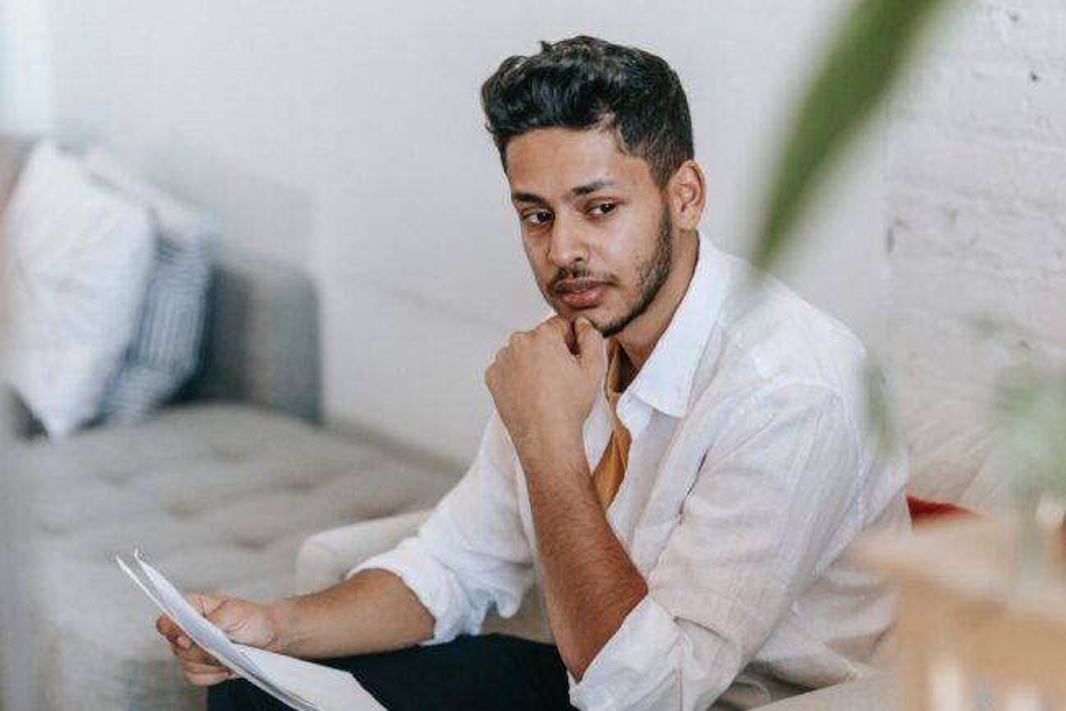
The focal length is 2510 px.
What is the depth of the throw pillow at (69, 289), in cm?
294.4
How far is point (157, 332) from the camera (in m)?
2.974
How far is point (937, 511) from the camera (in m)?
2.194
